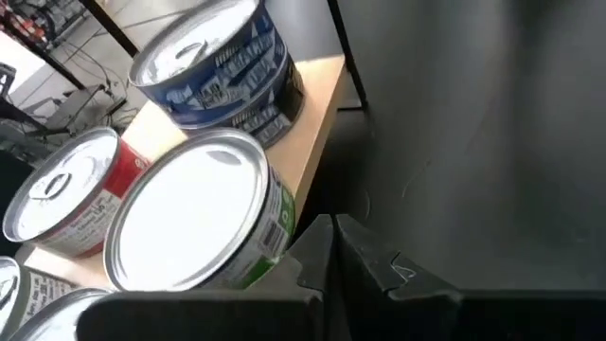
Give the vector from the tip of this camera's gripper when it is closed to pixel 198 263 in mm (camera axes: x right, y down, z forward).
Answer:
(-50, 15, 5)

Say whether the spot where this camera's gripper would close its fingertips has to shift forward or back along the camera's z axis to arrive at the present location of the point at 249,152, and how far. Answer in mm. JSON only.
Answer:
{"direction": "forward", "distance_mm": 31}

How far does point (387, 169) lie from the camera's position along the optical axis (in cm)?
20.0

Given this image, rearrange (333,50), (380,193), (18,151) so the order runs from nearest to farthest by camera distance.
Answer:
(380,193)
(333,50)
(18,151)

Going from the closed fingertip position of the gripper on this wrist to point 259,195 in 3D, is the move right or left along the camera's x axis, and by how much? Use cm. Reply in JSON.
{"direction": "left", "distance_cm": 2.9}

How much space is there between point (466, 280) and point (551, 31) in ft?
0.621

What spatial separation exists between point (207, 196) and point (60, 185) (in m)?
0.133

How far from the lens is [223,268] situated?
0.113m

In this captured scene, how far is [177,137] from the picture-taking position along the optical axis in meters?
0.229

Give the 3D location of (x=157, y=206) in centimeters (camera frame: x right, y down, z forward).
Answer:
(-7.0, 1.6, 14.3)

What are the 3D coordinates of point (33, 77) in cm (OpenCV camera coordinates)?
(-268.5, -94.8, 299.5)

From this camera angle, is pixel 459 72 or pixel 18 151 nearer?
pixel 459 72

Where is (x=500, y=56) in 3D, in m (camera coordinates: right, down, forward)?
(0.139, -0.084, 0.217)

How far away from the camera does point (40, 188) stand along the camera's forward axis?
20.4 centimetres

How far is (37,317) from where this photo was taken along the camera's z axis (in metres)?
0.129

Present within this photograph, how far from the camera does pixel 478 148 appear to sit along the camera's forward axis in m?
0.183

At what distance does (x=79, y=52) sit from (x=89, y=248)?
4.278 meters

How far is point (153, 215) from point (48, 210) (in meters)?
0.097

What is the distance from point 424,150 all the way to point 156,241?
0.161 metres

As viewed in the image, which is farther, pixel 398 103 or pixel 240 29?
pixel 398 103

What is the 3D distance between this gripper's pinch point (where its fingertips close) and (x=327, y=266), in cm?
4.2

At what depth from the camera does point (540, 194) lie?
0.510 feet

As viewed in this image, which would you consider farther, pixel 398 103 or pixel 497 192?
pixel 398 103

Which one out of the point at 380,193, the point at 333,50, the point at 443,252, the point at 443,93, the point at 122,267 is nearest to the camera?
the point at 122,267

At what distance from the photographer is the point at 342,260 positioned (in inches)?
3.49

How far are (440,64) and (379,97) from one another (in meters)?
0.052

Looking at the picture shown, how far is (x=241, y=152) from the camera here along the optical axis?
0.470ft
